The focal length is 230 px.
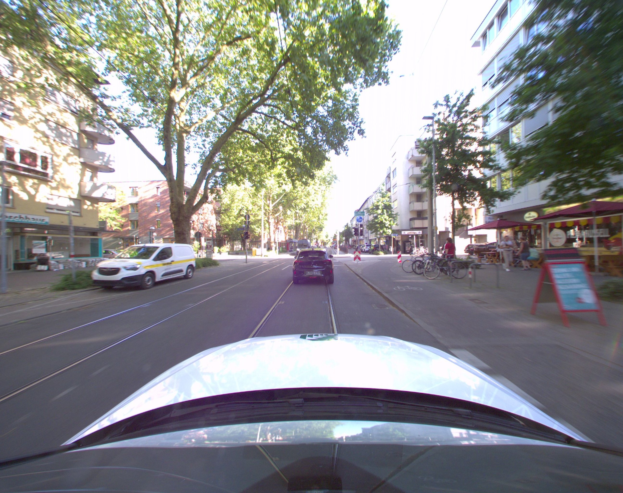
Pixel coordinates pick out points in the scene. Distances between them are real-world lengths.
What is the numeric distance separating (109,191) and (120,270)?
17.2 metres

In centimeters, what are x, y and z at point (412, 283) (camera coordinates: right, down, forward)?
(355, 139, 855)

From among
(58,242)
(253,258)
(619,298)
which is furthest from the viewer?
(253,258)

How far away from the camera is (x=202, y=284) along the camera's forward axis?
9942mm

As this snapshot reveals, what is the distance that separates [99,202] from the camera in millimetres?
21862

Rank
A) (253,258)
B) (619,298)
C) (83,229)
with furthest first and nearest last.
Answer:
(253,258) → (83,229) → (619,298)

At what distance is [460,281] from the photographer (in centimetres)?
894

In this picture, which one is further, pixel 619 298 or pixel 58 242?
pixel 58 242

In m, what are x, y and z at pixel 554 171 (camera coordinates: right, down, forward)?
(6.28, -1.92, 6.14)

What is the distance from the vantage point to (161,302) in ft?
21.5

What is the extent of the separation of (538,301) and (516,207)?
42.6 ft

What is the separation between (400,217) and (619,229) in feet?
93.2

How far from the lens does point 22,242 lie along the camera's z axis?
1557cm

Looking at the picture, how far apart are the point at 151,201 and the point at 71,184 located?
1019 inches

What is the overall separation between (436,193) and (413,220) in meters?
20.8

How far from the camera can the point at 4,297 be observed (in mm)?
7539

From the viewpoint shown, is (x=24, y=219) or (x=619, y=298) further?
(x=24, y=219)

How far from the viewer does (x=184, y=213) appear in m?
15.0

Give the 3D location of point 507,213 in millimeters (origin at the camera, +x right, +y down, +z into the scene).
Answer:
(13740, -2222, 16765)

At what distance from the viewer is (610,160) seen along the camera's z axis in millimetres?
6907

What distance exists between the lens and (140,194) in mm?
42237

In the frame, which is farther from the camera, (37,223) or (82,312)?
(37,223)

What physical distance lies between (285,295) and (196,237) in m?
16.3
